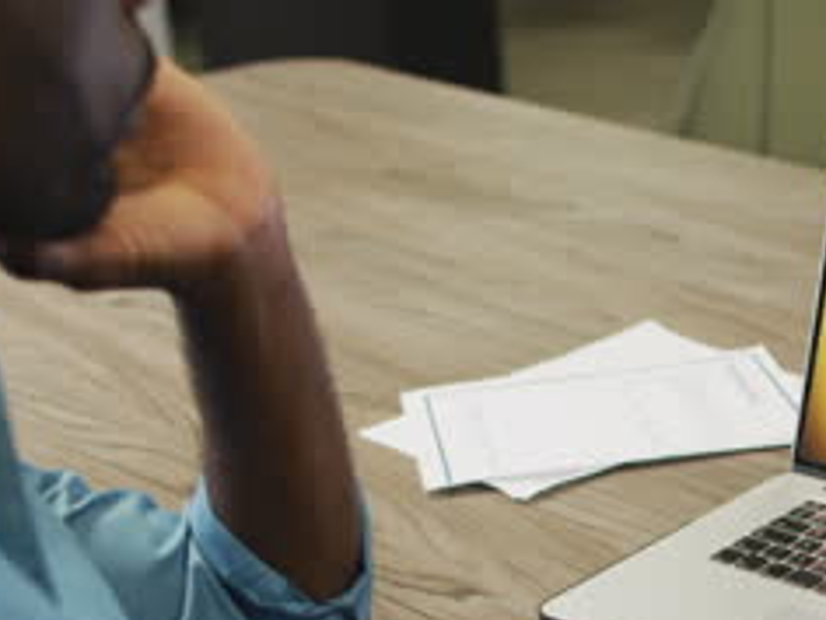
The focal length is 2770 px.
The distance from the white paper document at (575,366) to pixel (404,597) is 0.3 meters.
Looking through the camera, the white paper document at (575,366) is about 1.9 meters away.
Along the optical axis, pixel (474,260) is offset behind pixel (404,597) by 0.5 meters.
